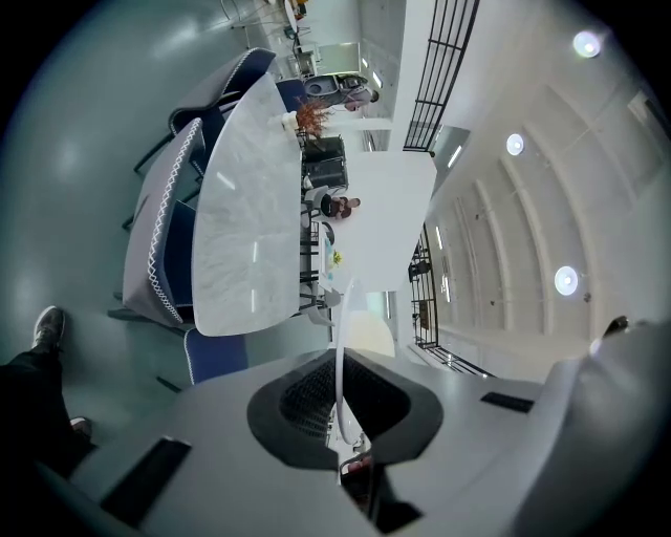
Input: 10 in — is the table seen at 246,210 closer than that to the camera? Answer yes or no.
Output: no
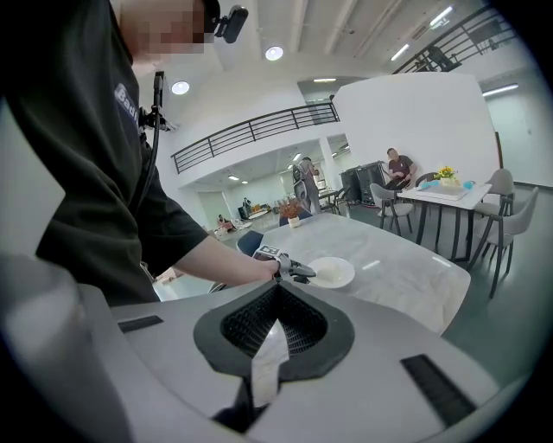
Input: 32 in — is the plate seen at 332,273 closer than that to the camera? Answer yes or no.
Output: yes
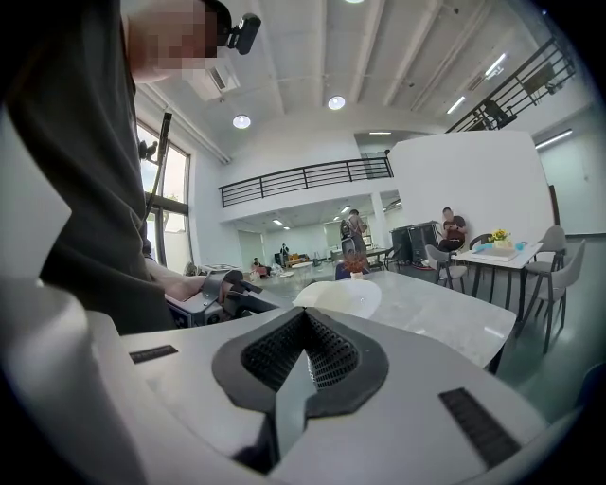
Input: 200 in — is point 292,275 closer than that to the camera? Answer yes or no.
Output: yes
